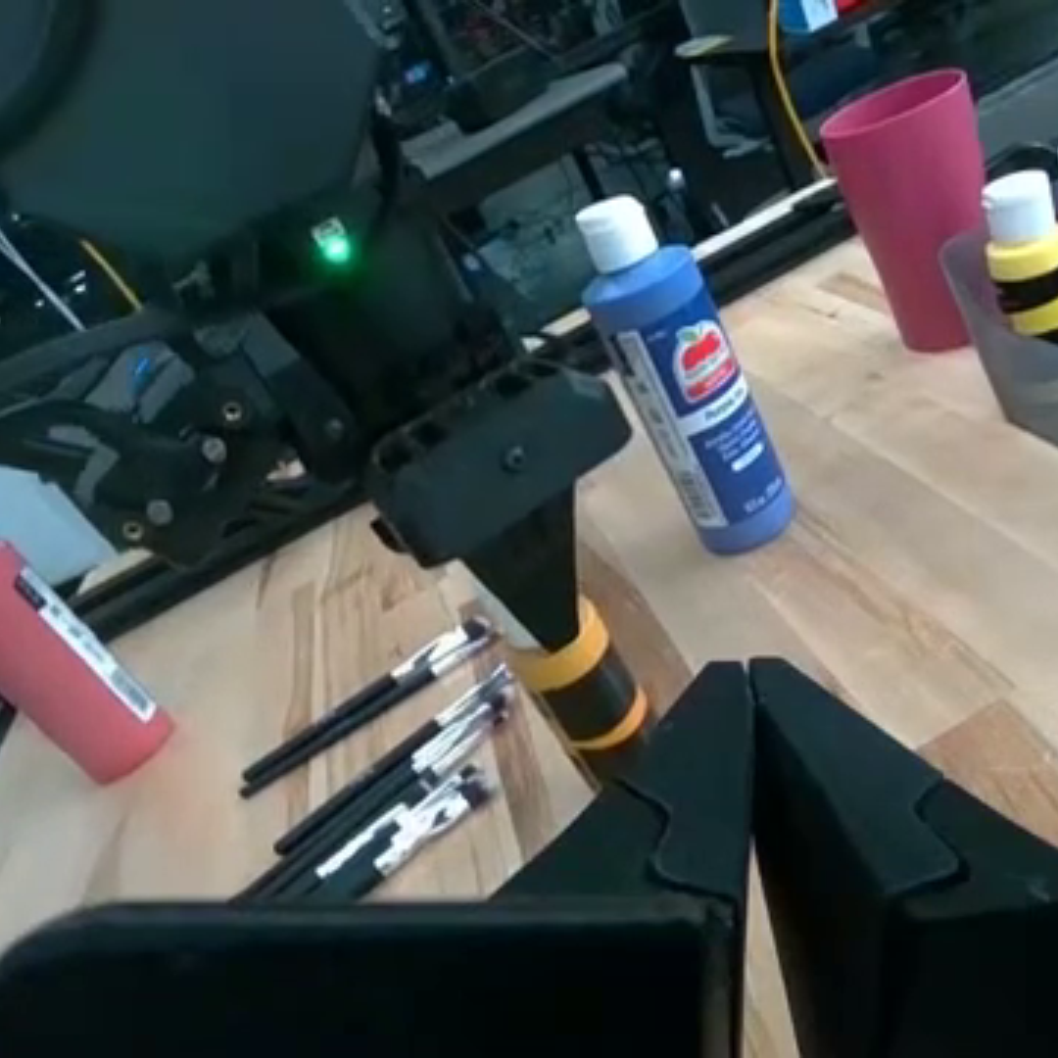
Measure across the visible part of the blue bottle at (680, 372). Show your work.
True span: about 16.7 cm
Edge pixels: (603, 200), (758, 546)
Span in pixels = sqrt((758 - 603)^2 + (546 - 200)^2) = 379 px
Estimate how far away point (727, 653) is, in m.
0.39
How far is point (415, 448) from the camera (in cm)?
20.7
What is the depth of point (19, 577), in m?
0.47
